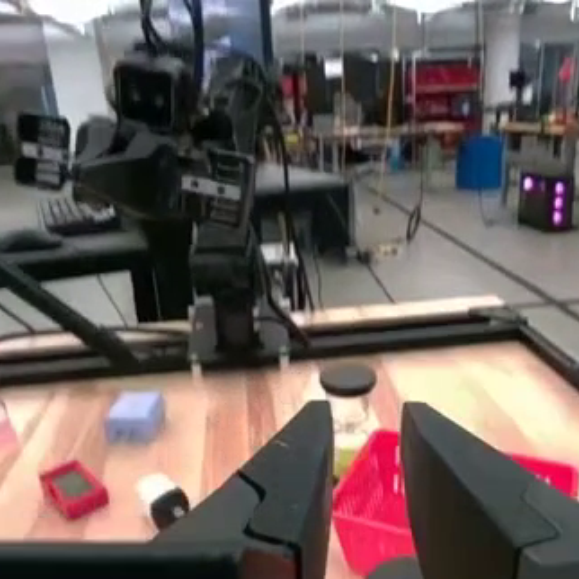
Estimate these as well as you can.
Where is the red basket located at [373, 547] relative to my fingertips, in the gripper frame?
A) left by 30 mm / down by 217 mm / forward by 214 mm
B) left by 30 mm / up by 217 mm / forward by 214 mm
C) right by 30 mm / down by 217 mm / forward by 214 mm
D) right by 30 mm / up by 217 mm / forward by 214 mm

C

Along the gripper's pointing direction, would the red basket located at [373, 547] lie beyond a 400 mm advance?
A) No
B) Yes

A

